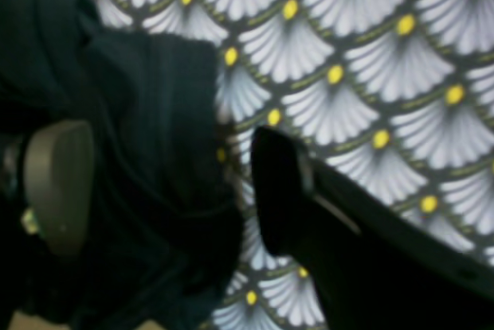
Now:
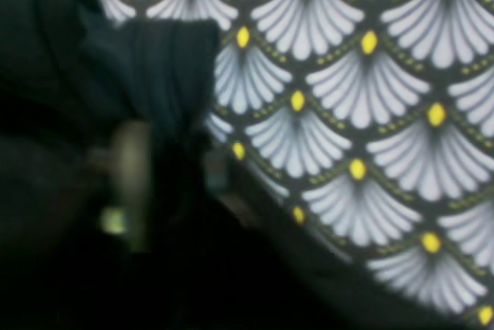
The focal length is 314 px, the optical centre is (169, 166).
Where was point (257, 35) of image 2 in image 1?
[243, 56]
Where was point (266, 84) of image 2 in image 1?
[249, 101]
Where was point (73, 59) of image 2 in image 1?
[73, 66]
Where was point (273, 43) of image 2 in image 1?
[257, 65]
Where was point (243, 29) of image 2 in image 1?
[232, 49]
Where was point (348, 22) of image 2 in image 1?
[321, 55]
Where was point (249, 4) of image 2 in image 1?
[238, 28]
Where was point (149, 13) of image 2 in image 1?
[146, 24]
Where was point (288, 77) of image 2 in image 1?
[267, 97]
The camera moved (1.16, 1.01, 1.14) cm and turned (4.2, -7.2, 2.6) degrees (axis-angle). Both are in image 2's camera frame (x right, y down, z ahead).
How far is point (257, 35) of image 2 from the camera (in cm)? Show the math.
Match in image 1: (243, 56)
Lens distortion: small
Corrected for the turn = (243, 56) rotated by (-4.2, 7.2, -2.6) degrees = (279, 74)
Shift in y = 74 − 35 = 39 px
Pixels from centre = 74 − 166 = -92 px
Depth = (focal length × move down − pixels from centre × move ahead) ÷ shift = (314 × 1.01 − (-92) × 1.14) ÷ 39 = (317.14 − (-104.88)) ÷ 39 = 422.02 ÷ 39 = 10.8 cm
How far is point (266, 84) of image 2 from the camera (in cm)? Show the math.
Match in image 1: (249, 101)
Lens distortion: small
Corrected for the turn = (249, 101) rotated by (-4.2, 7.2, -2.6) degrees = (289, 118)
Shift in y = 118 − 84 = 34 px
Pixels from centre = 118 − 166 = -48 px
Depth = (focal length × move down − pixels from centre × move ahead) ÷ shift = (314 × 1.01 − (-48) × 1.14) ÷ 34 = (317.14 − (-54.72)) ÷ 34 = 371.86 ÷ 34 = 10.9 cm
